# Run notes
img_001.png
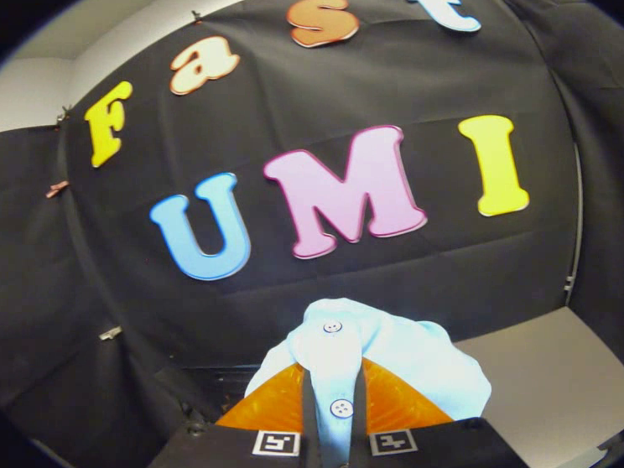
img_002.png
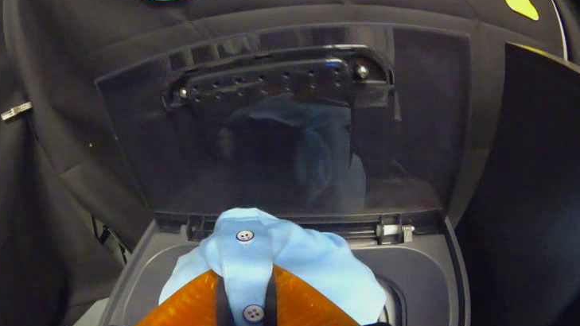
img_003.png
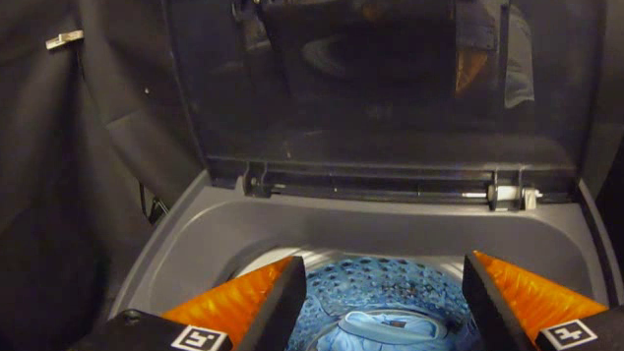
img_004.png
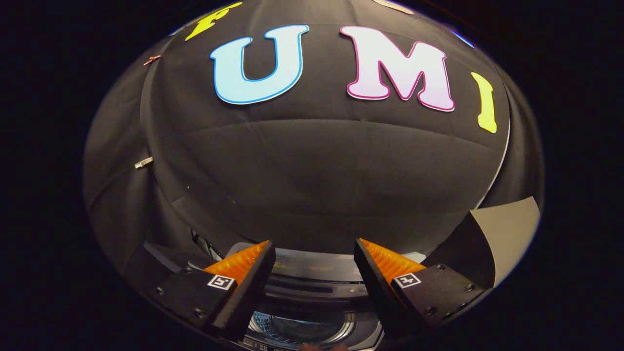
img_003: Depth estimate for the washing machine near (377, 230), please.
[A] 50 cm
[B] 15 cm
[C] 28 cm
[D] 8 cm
[C] 28 cm

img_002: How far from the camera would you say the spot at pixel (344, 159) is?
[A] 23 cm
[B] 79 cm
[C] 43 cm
[A] 23 cm

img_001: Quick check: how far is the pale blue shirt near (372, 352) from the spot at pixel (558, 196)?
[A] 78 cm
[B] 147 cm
[A] 78 cm

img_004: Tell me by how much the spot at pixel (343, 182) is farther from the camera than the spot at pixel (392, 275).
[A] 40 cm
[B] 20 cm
[A] 40 cm

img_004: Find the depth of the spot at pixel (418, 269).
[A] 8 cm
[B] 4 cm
[A] 8 cm

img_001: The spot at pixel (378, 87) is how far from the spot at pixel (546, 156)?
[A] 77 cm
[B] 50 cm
[B] 50 cm

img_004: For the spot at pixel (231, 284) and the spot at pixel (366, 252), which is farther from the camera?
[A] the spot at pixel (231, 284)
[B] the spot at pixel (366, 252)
[B] the spot at pixel (366, 252)

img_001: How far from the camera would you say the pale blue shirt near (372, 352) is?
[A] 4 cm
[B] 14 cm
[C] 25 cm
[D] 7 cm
[B] 14 cm

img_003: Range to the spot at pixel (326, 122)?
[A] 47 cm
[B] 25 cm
[B] 25 cm

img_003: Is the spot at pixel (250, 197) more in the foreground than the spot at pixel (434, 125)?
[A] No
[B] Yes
[A] No

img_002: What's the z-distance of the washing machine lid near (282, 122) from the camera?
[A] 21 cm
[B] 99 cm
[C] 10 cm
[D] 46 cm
[A] 21 cm

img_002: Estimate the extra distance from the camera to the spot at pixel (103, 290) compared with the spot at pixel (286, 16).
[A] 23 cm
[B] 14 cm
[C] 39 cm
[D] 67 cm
[C] 39 cm

